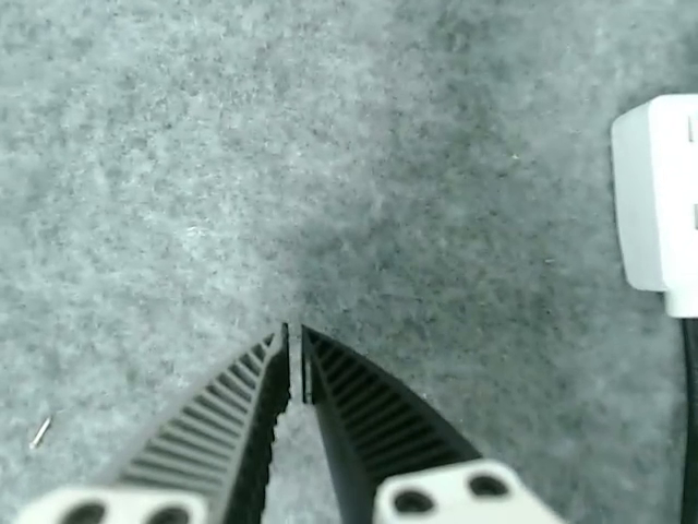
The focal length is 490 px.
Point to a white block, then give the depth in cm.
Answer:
[654, 197], 12.3 cm

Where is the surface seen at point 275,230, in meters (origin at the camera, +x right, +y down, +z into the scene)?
(-0.022, -0.009, 0.145)

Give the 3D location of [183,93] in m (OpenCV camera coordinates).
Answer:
(-0.049, -0.050, 0.147)

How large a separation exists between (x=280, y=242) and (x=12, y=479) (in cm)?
10.6

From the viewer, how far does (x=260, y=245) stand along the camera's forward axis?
145 millimetres

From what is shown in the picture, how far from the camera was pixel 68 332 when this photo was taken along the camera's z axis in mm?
146

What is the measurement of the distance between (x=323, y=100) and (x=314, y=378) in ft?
0.266

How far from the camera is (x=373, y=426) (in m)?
0.089

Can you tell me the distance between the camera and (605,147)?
14.2 cm

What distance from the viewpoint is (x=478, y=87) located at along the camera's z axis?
0.471 feet

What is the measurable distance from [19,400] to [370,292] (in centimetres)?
10.9

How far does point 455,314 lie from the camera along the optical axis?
0.142 metres

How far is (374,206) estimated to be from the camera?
0.144m

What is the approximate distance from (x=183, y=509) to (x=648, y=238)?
0.122 meters

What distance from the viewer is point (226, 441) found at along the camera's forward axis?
8.5 cm
